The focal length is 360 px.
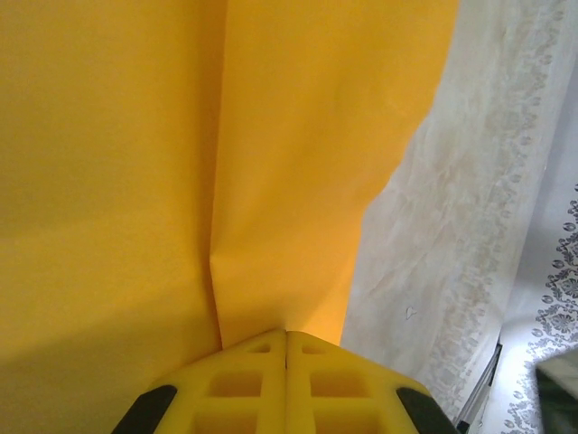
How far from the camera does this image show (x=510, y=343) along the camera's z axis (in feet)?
1.95

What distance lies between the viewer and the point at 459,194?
195mm

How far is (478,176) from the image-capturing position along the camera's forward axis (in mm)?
217

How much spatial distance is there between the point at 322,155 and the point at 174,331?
0.05m

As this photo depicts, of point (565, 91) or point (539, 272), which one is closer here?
point (565, 91)

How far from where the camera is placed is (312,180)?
8.4cm

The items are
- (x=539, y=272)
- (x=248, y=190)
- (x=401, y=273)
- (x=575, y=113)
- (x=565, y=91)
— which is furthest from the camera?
(x=539, y=272)

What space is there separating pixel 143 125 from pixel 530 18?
27.2 centimetres

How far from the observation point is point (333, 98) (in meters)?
0.08

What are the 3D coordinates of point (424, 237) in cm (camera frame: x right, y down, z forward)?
(6.6, 0.8, 16.7)

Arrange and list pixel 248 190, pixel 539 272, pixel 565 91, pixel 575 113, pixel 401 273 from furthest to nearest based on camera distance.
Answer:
pixel 539 272
pixel 575 113
pixel 565 91
pixel 401 273
pixel 248 190

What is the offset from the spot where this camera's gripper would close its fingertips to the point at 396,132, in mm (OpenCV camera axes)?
(34, -61, 16)

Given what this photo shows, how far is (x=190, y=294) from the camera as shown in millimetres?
68

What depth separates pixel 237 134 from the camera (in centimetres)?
6.5

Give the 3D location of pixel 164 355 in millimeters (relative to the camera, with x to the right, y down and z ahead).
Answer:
(-23, 26, 68)

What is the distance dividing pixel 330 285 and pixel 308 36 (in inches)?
2.61

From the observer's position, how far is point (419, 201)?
15.2 cm

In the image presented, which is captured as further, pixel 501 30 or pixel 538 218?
pixel 538 218

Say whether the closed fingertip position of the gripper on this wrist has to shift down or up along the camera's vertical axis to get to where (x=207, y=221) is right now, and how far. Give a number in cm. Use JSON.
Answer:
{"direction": "up", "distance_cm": 3.4}

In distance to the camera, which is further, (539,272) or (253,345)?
(539,272)

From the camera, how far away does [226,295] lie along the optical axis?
75mm

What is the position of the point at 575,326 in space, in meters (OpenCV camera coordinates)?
(0.445, 0.162, 0.534)

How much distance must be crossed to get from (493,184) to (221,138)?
9.96 inches

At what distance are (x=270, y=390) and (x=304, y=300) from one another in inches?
1.42

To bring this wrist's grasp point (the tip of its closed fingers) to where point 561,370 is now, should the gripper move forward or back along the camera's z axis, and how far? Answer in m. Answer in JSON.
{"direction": "forward", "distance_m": 0.026}

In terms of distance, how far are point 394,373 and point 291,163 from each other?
0.156ft

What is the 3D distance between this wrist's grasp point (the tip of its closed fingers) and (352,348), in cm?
5.1
